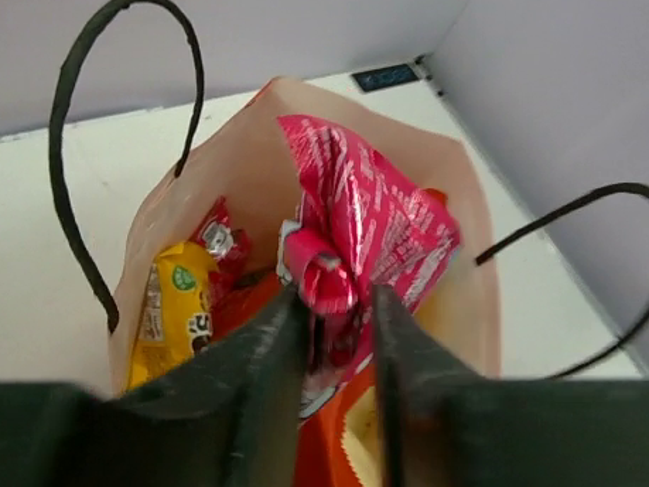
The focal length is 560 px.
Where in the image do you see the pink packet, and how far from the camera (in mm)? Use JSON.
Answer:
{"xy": [366, 217], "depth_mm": 143}

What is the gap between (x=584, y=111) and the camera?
2.109ft

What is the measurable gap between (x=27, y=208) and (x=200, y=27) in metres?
0.218

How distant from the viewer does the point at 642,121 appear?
594 millimetres

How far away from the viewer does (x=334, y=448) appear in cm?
23.9

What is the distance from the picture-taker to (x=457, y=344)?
0.905 feet

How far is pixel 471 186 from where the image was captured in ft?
0.969

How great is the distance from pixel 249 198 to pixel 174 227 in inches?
2.57

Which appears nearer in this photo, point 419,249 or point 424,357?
point 424,357

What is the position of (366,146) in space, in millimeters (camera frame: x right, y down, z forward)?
(12, -27, 156)

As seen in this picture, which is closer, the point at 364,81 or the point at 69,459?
the point at 69,459

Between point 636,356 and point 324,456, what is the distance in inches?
22.82

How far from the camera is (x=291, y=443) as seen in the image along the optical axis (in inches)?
5.20

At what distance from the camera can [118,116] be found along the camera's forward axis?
553 mm

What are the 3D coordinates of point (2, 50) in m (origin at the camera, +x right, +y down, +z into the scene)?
(-0.245, -0.147, 0.431)

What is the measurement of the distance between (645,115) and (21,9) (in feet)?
1.980

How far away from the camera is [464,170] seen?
0.297 m

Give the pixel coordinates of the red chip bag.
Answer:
[320,419]

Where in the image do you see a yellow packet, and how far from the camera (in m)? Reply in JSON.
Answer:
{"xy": [177, 302], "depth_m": 0.292}

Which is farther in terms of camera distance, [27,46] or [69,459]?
[27,46]
